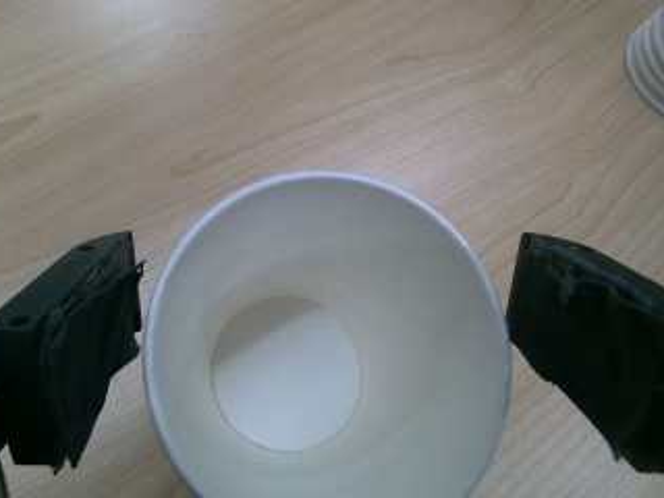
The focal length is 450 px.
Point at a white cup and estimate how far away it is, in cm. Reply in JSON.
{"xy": [285, 413], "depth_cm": 14.8}
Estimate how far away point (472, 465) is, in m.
0.081
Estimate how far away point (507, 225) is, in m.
0.189
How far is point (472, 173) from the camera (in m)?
0.197
